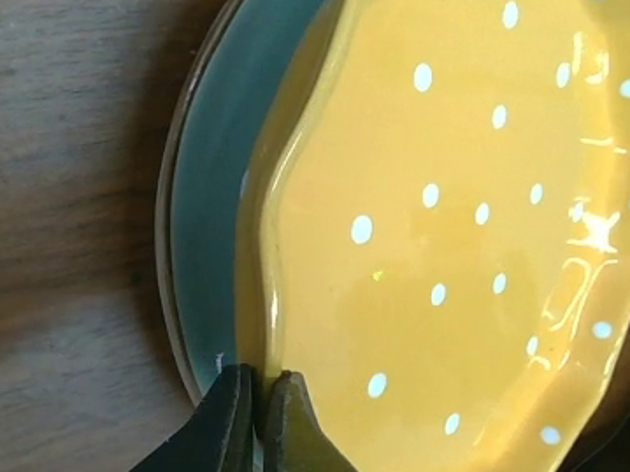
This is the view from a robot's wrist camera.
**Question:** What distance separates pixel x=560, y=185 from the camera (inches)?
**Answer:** 9.2

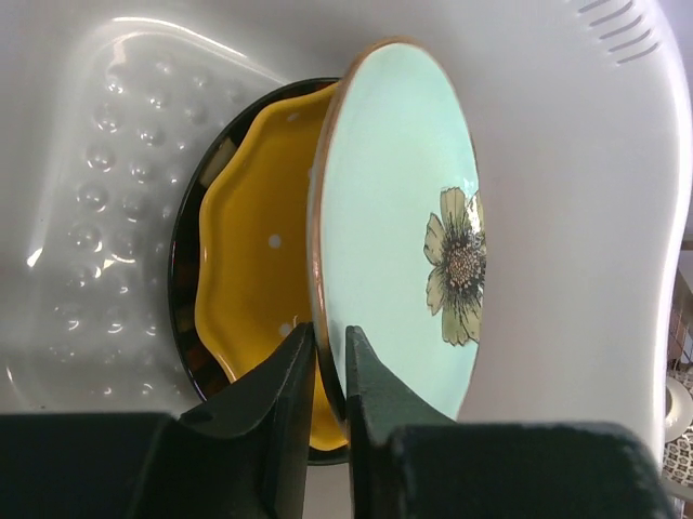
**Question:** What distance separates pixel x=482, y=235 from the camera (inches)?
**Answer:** 10.3

